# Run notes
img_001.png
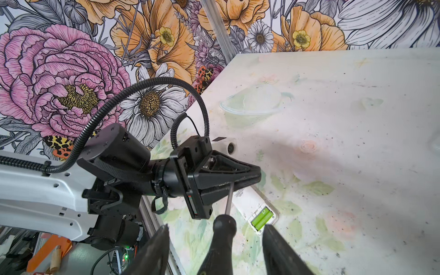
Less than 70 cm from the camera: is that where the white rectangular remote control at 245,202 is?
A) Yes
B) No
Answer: A
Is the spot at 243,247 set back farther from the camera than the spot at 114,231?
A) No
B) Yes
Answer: A
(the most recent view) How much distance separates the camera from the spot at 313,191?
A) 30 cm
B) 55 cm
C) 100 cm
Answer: A
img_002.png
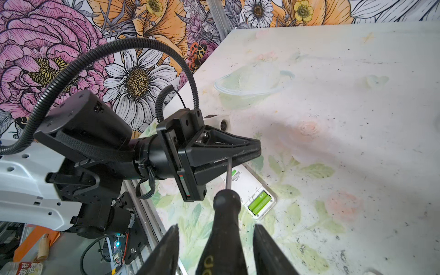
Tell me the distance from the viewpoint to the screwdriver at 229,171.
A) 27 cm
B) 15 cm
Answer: B
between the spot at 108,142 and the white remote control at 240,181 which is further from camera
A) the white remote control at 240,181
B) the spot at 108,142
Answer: A
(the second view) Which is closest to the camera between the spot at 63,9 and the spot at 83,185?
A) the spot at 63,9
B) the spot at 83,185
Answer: B
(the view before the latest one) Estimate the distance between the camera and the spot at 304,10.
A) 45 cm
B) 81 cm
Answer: A
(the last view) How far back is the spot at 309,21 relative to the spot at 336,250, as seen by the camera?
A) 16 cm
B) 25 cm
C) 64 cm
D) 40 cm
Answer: B
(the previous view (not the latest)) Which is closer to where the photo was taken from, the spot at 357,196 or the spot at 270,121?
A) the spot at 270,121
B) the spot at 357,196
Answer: B
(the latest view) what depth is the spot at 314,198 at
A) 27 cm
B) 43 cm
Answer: A
